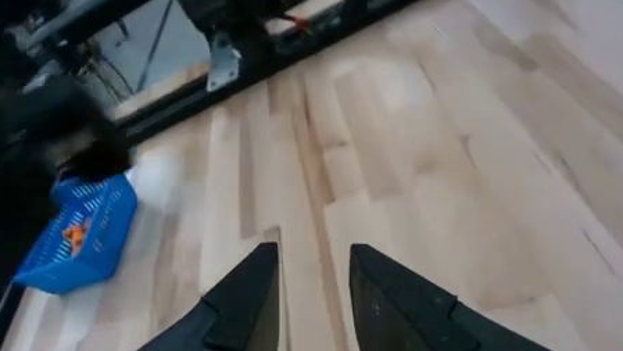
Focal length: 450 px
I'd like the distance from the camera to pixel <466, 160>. ~377 mm
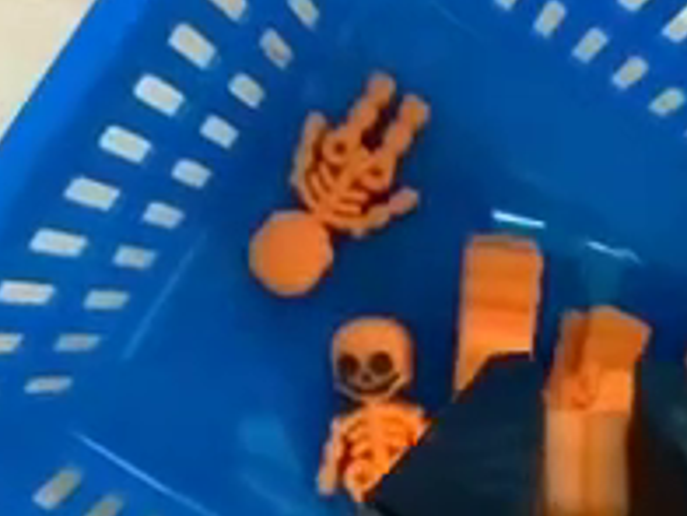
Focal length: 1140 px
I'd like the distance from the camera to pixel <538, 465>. ~82 mm
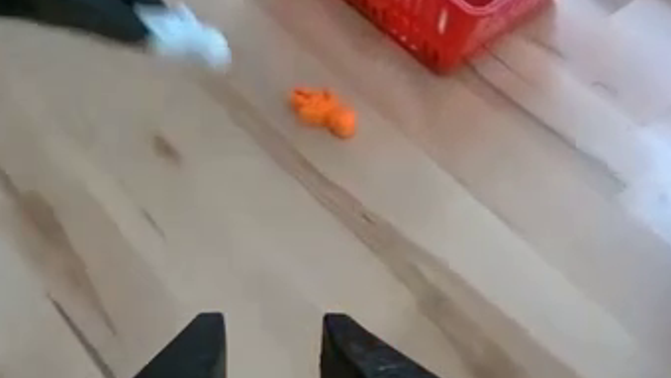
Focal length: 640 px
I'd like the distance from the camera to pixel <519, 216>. ~301 mm
